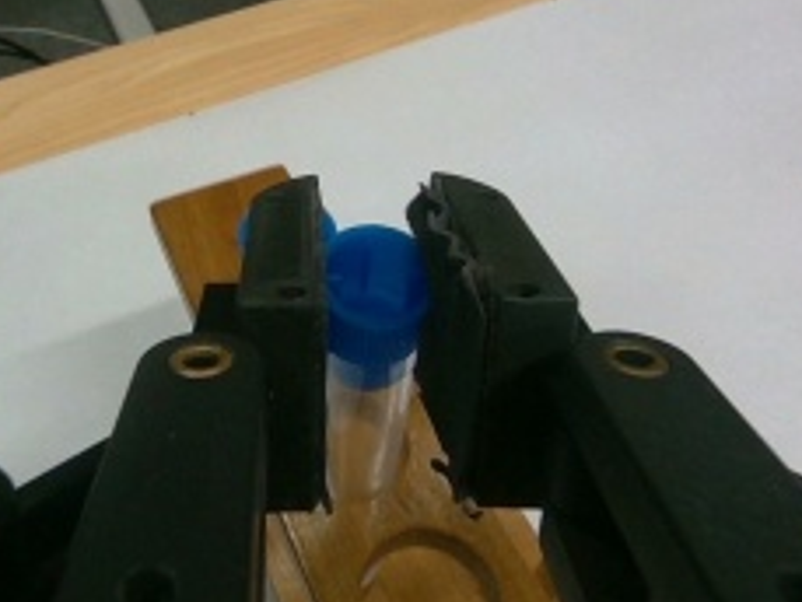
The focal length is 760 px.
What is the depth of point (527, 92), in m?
0.345
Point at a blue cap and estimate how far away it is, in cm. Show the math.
Pixel: (376, 267)
Endpoints: (376, 225), (376, 386)
Apparent size = 386 − 225 = 161 px
Physical size ≈ 2.1 cm
Depth = focal length × physical size ÷ apparent size = 760 × 2.1 ÷ 161 = 9.9 cm
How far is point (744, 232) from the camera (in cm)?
28.3
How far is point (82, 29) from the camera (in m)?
1.497
